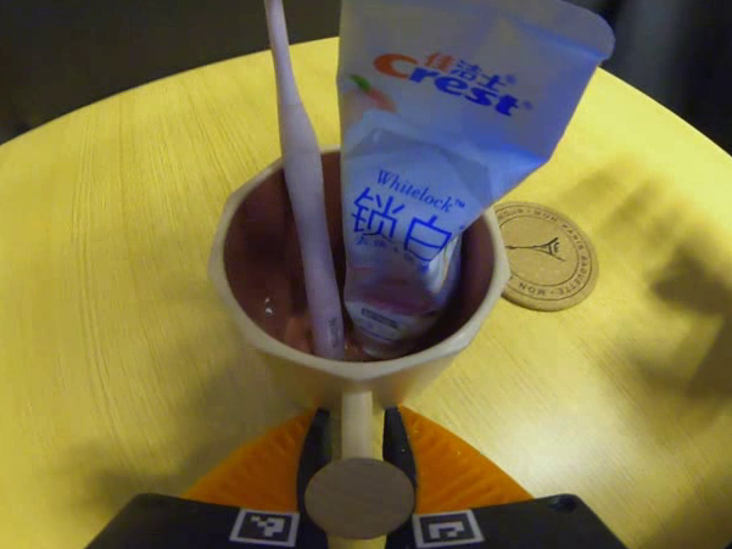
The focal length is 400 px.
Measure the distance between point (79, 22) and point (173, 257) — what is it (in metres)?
0.300

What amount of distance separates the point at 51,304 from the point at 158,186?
0.135 metres

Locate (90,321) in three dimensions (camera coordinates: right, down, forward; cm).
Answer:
(-17.8, 4.0, 20.7)

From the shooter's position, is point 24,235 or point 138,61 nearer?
point 24,235

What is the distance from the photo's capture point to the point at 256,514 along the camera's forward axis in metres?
0.067

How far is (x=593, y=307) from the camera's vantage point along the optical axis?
23.0 centimetres

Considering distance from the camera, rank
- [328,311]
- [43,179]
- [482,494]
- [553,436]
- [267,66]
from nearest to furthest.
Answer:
[482,494] → [328,311] → [553,436] → [43,179] → [267,66]

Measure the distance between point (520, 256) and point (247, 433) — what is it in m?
0.209

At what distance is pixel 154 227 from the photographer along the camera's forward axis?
0.249 m

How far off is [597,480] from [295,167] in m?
0.242

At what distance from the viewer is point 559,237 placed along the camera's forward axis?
0.260 meters

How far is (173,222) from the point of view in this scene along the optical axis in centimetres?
25.2

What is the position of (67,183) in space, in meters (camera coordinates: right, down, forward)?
(-0.270, -0.086, 0.267)

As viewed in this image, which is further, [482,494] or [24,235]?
[24,235]

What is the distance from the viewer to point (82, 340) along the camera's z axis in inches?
7.85

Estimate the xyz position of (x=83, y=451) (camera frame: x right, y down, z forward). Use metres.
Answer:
(-0.164, 0.124, 0.162)

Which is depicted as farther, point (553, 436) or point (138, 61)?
point (138, 61)

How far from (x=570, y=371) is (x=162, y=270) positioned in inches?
10.47

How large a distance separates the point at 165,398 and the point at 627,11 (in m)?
0.973

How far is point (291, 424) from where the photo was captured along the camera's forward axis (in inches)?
4.95

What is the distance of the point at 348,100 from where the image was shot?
0.085m

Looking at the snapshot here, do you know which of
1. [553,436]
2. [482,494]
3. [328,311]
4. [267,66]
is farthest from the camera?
[267,66]

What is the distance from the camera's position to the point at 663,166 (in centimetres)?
32.0
